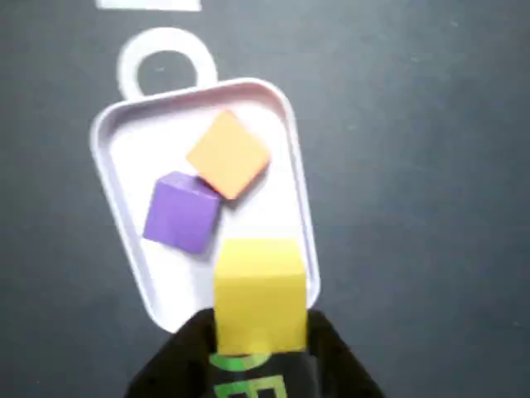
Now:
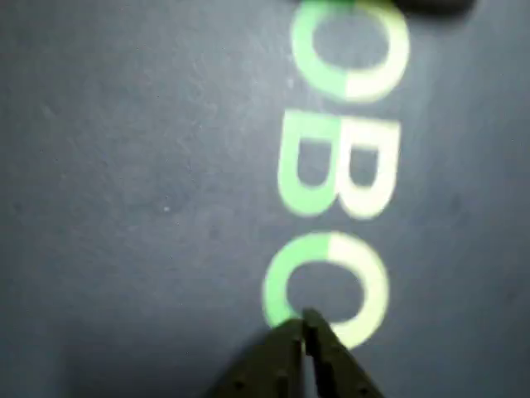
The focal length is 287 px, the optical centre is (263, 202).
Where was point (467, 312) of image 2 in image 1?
out of view
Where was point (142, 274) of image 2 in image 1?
out of view
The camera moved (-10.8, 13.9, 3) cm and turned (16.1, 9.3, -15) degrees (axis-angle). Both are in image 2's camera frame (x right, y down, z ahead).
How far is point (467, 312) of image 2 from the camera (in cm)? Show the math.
In image 1: out of view, so can't triangulate
Depth by eye ≈ 9.8 cm
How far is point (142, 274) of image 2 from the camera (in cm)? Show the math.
In image 1: out of view, so can't triangulate
Depth by eye ≈ 8.6 cm
